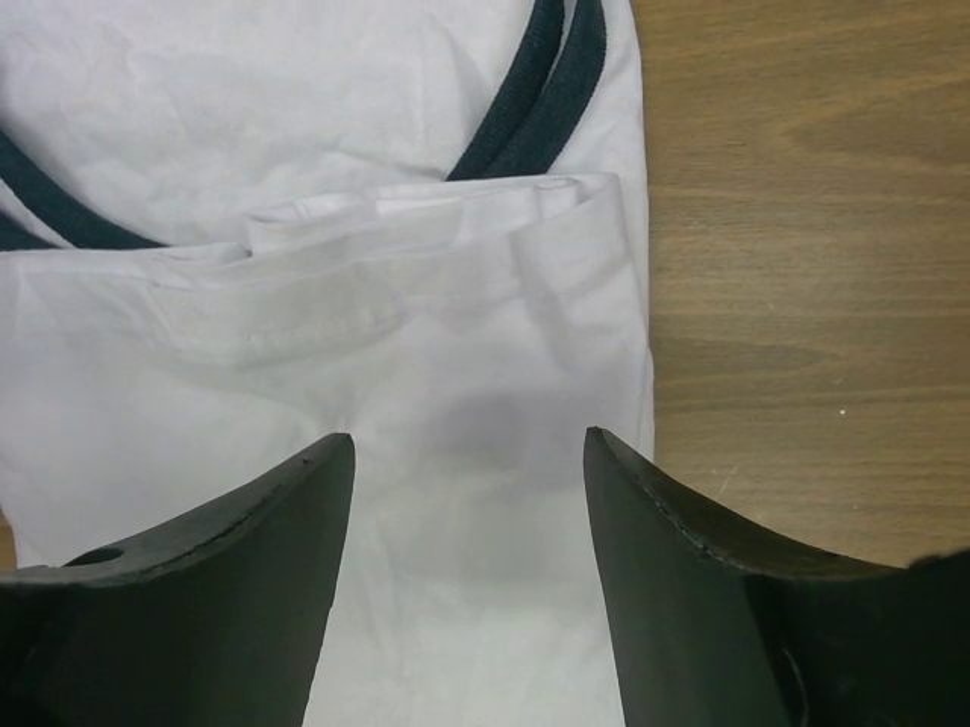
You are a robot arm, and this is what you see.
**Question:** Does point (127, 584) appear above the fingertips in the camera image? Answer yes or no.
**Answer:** No.

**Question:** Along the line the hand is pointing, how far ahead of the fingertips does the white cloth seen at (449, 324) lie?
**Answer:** 62 mm.

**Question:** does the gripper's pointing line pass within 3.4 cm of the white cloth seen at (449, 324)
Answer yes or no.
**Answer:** yes

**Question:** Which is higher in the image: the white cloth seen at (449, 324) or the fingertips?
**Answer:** The white cloth seen at (449, 324).

